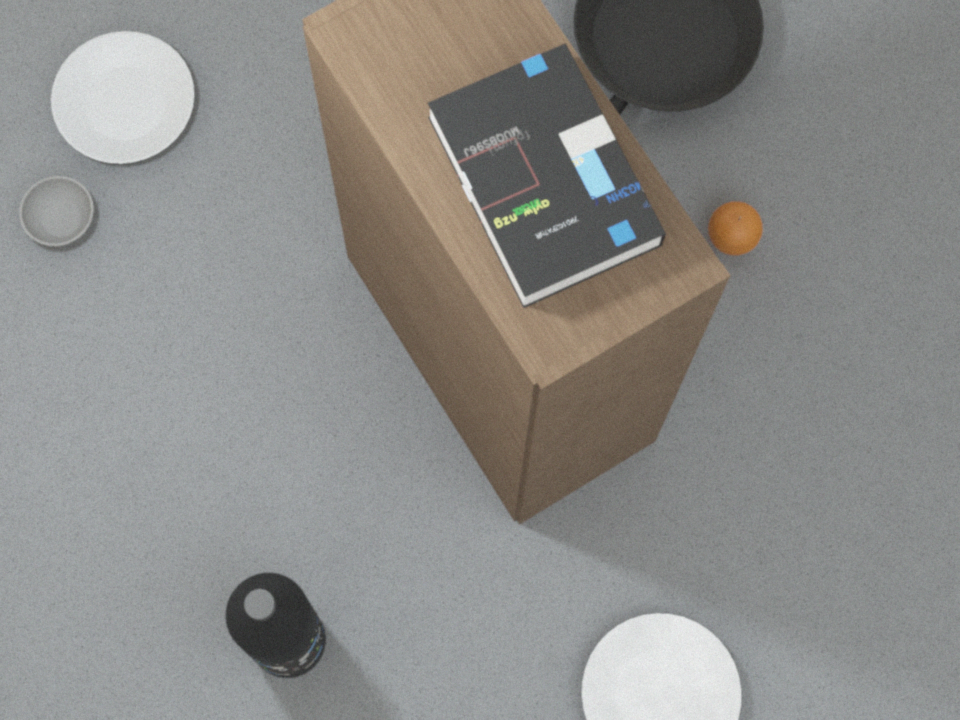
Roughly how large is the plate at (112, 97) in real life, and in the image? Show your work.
True span ≈ 17.8 cm
Edges: (51, 97), (193, 97)
Span in the image = 193 − 51 = 142 px
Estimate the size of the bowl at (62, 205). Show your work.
True span ≈ 9.0 cm
Edges: (31, 237), (82, 185)
Span in the image = √((82 − 31)² + (237 − 185)²) = 73 px
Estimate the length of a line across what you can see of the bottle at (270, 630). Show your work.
True span ≈ 8.4 cm
Edges: (247, 654), (305, 596)
Span in the image = √((305 − 247)² + (654 − 596)²) = 82 px
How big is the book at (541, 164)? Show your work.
True span ≈ 19.8 cm
Edges: (496, 73), (596, 275)
Span in the image = √((596 − 496)² + (275 − 73)²) = 225 px
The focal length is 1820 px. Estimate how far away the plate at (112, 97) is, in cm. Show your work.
Distance from the camera = focal length × true span / span in the image = 1820 × 17.8 / 142 = 228.1 cm
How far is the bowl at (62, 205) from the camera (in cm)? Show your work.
Distance from the camera = focal length × true span / span in the image = 1820 × 9.0 / 73 = 224.4 cm
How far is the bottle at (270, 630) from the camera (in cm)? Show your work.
Distance from the camera = focal length × true span / span in the image = 1820 × 8.4 / 82 = 186.4 cm
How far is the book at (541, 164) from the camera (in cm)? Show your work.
Distance from the camera = focal length × true span / span in the image = 1820 × 19.8 / 225 = 160.2 cm
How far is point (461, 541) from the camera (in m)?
2.16
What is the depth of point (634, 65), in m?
2.32
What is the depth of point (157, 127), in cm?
228.9
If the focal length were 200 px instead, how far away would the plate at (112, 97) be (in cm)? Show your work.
Distance from the camera = focal length × true span / span in the image = 200 × 17.8 / 142 = 25.1 cm
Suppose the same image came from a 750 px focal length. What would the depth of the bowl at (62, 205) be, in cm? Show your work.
Distance from the camera = focal length × true span / span in the image = 750 × 9.0 / 73 = 92.5 cm
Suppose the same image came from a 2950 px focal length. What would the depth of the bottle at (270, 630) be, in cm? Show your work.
Distance from the camera = focal length × true span / span in the image = 2950 × 8.4 / 82 = 302.2 cm
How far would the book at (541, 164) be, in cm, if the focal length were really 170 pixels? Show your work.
Distance from the camera = focal length × true span / span in the image = 170 × 19.8 / 225 = 15.0 cm
